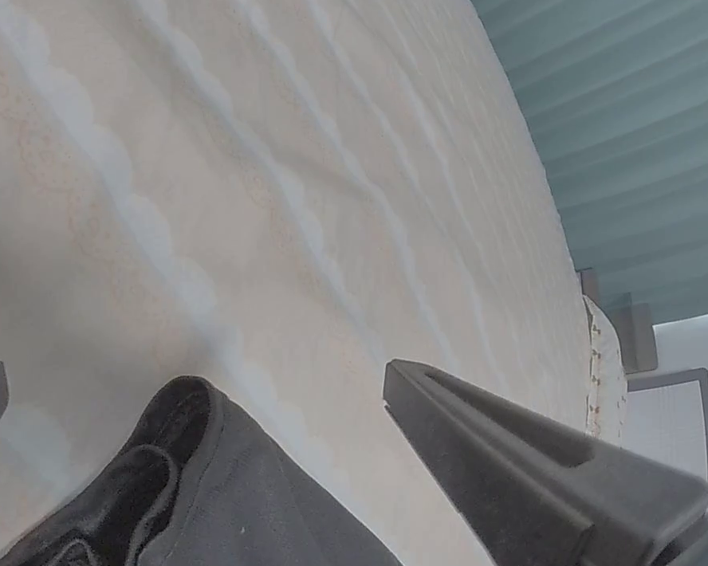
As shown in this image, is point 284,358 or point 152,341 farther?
point 284,358

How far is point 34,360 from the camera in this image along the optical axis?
100 millimetres

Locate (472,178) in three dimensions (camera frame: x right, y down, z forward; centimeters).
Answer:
(14.4, -11.7, 50.3)

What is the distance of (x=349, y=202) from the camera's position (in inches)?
10.14

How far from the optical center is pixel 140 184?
134 millimetres

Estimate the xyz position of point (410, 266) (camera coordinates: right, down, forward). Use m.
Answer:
(0.041, -0.011, 0.316)

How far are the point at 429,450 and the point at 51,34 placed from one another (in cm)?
17.3

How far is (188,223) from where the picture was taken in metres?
0.153

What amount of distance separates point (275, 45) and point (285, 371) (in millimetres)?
184

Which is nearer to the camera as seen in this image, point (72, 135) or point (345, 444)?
point (72, 135)

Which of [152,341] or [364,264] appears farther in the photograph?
[364,264]

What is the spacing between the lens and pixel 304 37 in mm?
249

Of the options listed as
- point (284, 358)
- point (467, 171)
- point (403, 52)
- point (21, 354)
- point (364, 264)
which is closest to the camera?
point (21, 354)

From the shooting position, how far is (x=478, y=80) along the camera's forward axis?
71.4 cm

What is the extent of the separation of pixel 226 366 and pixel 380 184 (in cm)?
18.0

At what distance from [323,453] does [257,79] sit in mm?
200

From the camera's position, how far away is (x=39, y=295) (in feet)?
0.333

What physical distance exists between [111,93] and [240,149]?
6.8 cm

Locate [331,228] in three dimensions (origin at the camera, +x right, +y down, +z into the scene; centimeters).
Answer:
(-1.2, -3.0, 23.7)

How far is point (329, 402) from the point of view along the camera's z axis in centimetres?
22.2

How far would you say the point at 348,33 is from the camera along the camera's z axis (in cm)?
30.4

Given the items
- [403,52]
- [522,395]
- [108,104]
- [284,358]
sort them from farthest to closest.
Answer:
[522,395] → [403,52] → [284,358] → [108,104]

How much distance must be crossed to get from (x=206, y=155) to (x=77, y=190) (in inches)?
2.45
